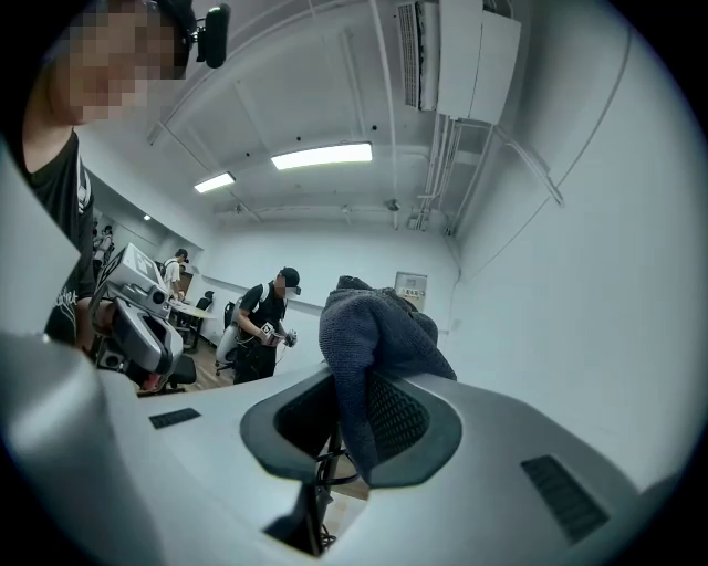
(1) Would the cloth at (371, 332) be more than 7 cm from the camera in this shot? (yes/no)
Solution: yes
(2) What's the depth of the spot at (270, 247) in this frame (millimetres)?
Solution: approximately 3251 mm
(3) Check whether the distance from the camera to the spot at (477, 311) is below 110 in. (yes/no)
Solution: yes
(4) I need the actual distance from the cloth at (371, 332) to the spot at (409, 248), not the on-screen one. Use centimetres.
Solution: approximately 273 cm
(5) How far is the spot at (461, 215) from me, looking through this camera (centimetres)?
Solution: approximately 210 cm
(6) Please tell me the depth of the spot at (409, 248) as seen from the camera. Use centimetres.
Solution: approximately 260 cm
